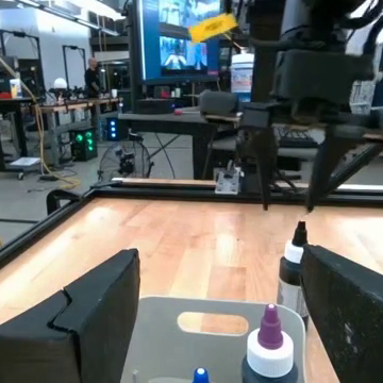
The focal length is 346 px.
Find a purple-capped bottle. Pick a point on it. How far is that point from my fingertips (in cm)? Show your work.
Where the fingertips would meet: at (218, 255), depth ≈ 11.0 cm
Purple-capped bottle: at (270, 340), depth ≈ 20.2 cm
Forward = object depth − fingertip depth = 20.2 − 11.0 = 9.2 cm
Right of the fingertips ≈ 4.0 cm
Down from the fingertips ≈ 6.7 cm
Straight-line distance = √(forward² + right² + down²) = √(9.2² + 4.0² + 6.7²) = 12.1 cm
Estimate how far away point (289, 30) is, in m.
0.290
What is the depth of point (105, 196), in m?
0.806
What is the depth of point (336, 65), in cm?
23.7
